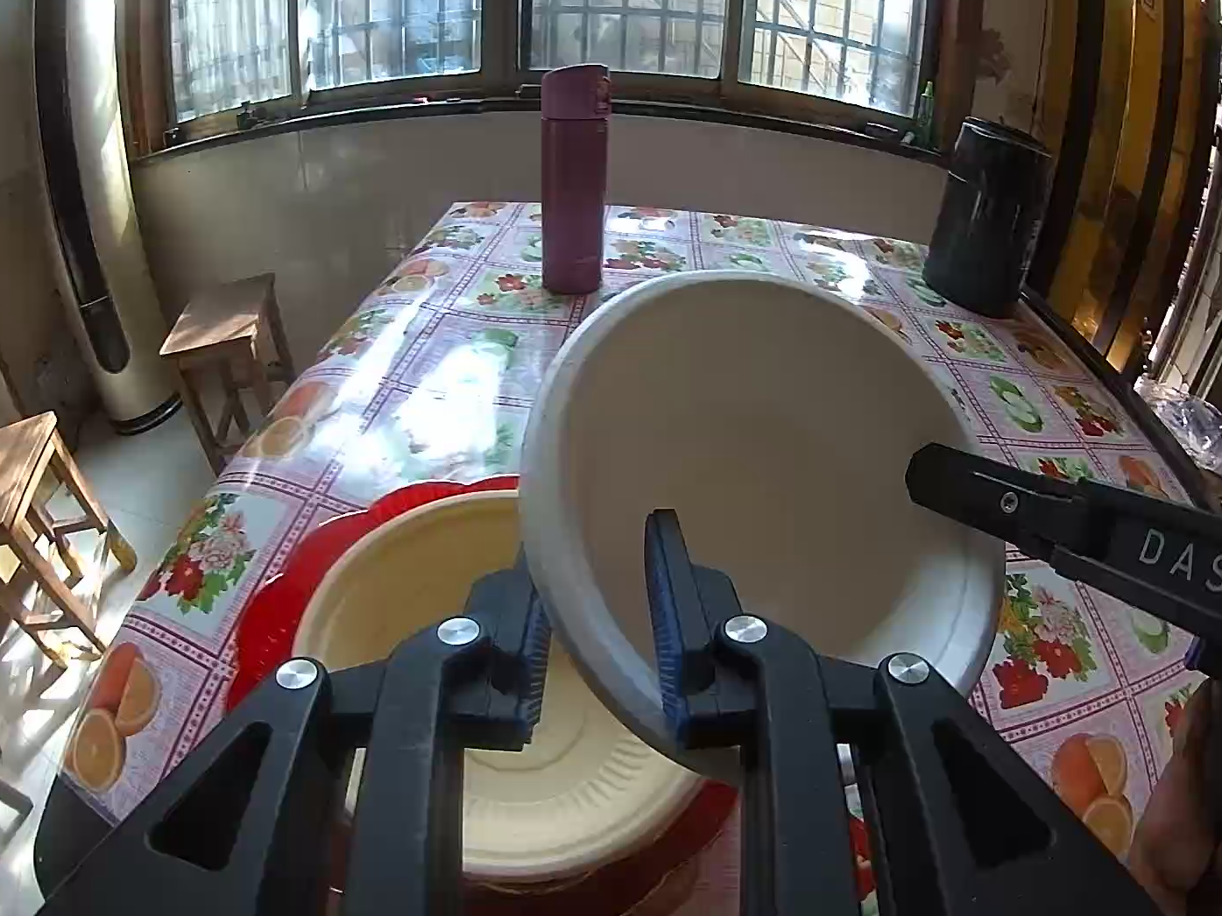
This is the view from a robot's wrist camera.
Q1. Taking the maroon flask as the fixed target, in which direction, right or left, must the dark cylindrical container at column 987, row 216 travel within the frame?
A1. left

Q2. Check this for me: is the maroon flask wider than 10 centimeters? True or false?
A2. false

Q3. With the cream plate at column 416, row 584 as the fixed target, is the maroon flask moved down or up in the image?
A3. down

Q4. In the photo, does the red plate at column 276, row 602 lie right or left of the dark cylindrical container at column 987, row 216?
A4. left

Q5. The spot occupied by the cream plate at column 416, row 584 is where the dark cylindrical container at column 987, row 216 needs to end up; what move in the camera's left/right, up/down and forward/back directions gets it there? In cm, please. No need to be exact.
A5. left 56; down 29; back 33

